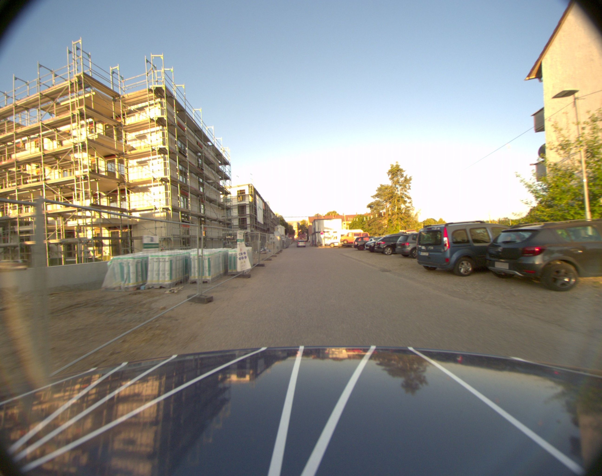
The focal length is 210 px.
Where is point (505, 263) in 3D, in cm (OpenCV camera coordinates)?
(552, 63, 575)

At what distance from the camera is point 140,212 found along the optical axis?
15221 millimetres

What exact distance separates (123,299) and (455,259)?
10499mm

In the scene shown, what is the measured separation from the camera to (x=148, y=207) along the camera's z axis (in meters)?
15.9

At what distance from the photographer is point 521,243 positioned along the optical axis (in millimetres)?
5879

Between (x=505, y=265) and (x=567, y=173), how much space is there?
6378 millimetres

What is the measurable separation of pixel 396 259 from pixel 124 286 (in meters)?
13.4

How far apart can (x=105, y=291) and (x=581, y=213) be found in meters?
18.4

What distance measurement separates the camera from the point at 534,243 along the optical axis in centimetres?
542

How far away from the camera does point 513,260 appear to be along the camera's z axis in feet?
18.0

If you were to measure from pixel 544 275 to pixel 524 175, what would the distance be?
7.36m

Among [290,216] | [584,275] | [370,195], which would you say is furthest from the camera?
[370,195]

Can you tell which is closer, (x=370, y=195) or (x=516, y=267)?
(x=516, y=267)

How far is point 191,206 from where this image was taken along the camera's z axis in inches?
766

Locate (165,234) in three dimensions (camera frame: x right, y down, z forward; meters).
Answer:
(-9.98, -0.42, 15.49)

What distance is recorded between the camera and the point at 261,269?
1171 centimetres

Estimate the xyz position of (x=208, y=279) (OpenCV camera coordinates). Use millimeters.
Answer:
(-3363, 1417, 7567)

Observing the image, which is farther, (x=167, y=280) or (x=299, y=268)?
(x=299, y=268)

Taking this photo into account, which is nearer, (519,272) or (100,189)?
(519,272)

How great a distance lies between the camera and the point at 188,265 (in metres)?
8.49

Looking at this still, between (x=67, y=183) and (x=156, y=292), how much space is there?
46.7 feet

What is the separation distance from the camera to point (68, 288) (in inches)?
291

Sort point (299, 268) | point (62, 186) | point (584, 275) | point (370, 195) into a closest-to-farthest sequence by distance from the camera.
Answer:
point (584, 275), point (299, 268), point (62, 186), point (370, 195)
